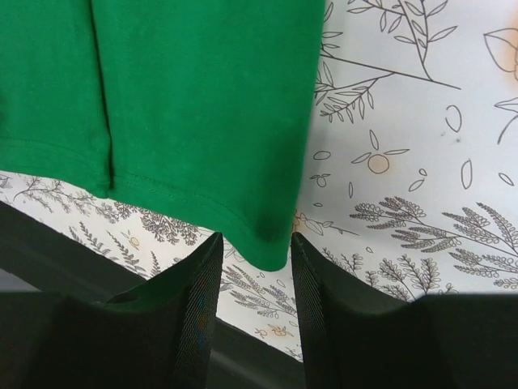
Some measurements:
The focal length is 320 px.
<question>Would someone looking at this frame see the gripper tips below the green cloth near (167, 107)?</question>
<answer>Yes.</answer>
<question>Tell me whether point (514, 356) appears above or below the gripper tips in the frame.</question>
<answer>Below.</answer>
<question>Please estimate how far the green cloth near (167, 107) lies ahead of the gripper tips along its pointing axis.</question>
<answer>Roughly 58 millimetres.</answer>
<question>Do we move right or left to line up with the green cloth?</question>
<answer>Left.</answer>
